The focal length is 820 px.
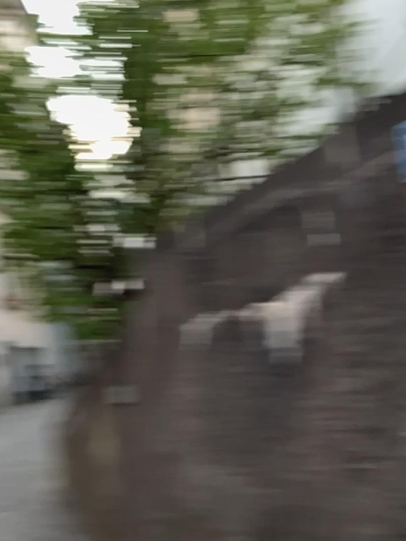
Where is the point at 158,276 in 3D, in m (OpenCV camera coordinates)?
(-0.23, 0.03, 4.43)

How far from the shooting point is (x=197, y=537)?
4.00 metres

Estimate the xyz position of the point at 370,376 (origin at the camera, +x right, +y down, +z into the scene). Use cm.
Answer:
(61, 39, 303)

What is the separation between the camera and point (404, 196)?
2.93 metres

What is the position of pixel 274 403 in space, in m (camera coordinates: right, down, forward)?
(0.31, 0.57, 3.53)

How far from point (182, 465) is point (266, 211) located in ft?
4.61

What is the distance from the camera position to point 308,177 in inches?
134

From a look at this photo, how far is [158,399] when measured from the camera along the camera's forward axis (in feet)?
14.4

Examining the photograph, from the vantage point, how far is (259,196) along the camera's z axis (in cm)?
370

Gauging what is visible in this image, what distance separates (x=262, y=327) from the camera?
364cm

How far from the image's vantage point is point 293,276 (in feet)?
11.4

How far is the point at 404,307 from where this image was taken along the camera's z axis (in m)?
2.90

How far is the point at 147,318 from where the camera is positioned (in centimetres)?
453
